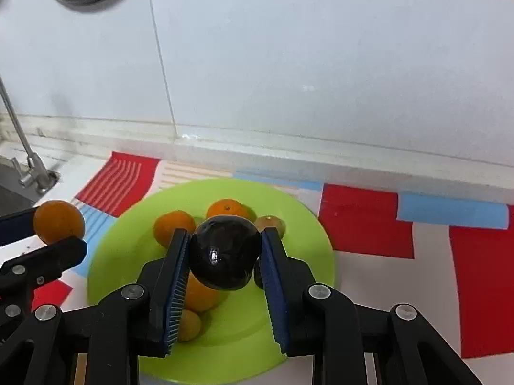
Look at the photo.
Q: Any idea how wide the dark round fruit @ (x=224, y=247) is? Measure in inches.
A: 1 inch
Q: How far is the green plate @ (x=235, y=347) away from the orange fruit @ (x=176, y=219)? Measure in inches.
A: 5 inches
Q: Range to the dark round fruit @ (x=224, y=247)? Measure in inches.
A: 4 inches
